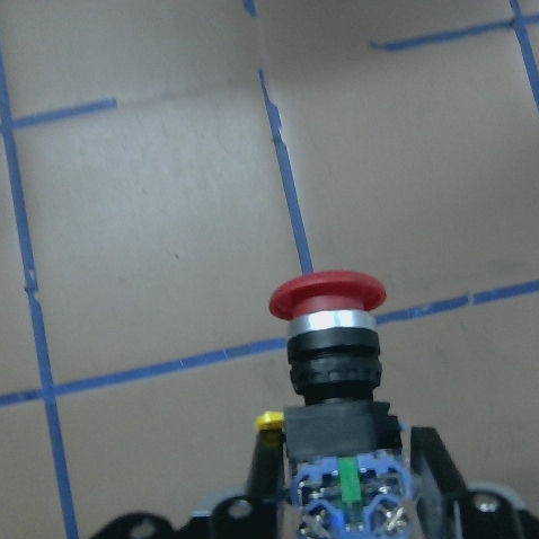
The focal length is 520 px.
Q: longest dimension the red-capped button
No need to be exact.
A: 37 mm
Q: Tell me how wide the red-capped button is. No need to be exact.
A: 12 mm
